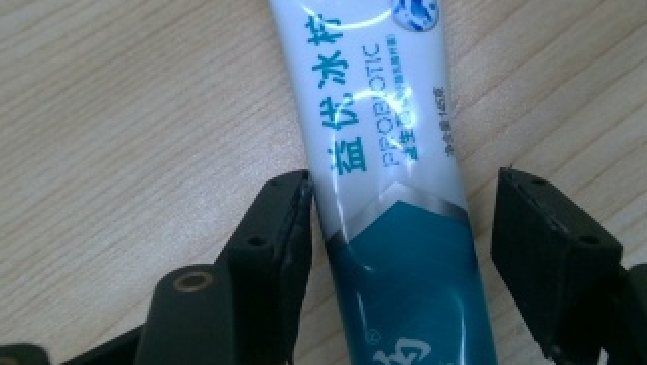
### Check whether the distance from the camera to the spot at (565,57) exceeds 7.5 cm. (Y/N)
Y.

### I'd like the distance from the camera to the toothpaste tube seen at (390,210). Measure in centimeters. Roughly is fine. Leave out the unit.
10

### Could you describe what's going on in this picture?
A white and teal toothpaste tube with Chinese writing and the word "PROBIOTIC" lies on a pale surface with a wood grain. Two black gripper jaws reach in from the bottom, one on each side of the tube. The tube runs out of view at both the top and bottom of the picture.

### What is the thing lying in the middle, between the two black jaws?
It is a tube of toothpaste.

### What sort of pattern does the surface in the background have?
A light wood grain

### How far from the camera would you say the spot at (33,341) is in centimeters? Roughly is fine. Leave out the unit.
13

